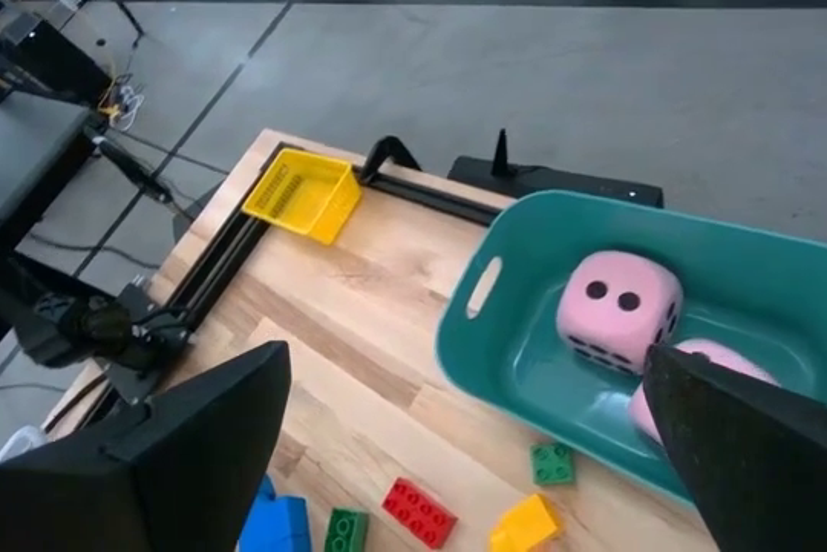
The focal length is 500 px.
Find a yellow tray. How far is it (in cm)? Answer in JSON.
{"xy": [305, 197], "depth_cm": 75.1}
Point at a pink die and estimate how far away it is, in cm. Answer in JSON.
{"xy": [622, 296], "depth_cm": 39.6}
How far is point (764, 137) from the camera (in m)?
1.419
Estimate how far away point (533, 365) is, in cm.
48.5
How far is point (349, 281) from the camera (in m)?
0.644
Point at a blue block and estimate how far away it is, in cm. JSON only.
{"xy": [277, 515], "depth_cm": 49.5}
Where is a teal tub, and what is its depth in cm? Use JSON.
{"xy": [792, 299], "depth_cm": 36.8}
